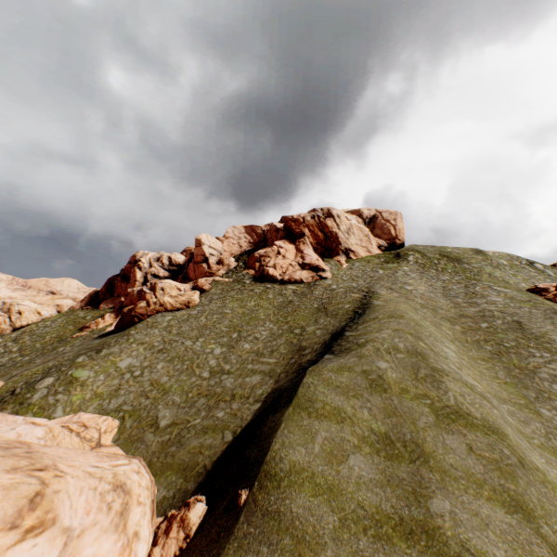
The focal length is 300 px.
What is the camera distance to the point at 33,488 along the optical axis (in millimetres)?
8787

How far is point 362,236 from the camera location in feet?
191

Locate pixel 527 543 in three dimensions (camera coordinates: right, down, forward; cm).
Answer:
(786, 835, 936)

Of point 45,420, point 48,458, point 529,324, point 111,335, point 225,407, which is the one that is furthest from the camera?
point 111,335

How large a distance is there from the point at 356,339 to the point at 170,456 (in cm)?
1409

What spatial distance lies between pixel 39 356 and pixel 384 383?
43.1 m

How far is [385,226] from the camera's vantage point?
61023 mm

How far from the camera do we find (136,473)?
39.1 feet

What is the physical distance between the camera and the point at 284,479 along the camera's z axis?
35.6 ft

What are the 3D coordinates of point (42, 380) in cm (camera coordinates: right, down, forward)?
(-2120, 914, 2718)

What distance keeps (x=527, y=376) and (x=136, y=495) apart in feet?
83.3

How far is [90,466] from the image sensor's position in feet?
35.6

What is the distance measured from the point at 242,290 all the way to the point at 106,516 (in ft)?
120

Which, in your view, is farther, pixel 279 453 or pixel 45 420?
pixel 45 420

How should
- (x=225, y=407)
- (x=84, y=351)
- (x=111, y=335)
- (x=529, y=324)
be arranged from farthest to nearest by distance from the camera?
(x=111, y=335) → (x=84, y=351) → (x=529, y=324) → (x=225, y=407)

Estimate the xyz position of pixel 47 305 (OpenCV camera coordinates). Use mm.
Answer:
(-48172, 5748, 62980)

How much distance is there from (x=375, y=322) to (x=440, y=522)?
1605 cm

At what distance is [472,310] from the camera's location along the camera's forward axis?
33827 mm

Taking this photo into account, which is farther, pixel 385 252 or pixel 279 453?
pixel 385 252

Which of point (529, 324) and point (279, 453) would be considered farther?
point (529, 324)

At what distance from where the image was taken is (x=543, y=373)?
2158 centimetres

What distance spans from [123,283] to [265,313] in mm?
36819

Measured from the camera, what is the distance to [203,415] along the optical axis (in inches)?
852
